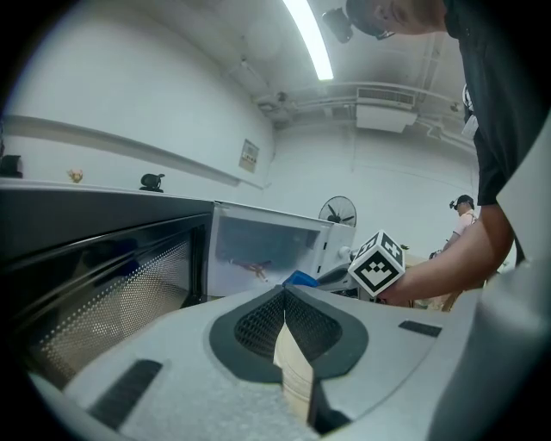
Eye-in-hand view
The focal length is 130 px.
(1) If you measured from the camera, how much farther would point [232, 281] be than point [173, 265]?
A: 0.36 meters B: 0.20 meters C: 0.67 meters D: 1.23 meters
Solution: B
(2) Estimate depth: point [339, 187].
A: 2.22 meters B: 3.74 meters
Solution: A
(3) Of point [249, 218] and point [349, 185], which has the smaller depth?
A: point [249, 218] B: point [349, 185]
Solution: A
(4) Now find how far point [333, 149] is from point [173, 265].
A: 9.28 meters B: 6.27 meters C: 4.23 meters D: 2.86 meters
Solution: D
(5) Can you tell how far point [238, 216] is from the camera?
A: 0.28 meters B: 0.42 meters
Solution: A
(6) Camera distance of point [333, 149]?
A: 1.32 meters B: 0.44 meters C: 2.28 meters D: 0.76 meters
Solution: C
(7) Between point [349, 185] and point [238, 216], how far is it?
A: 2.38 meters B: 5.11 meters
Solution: A
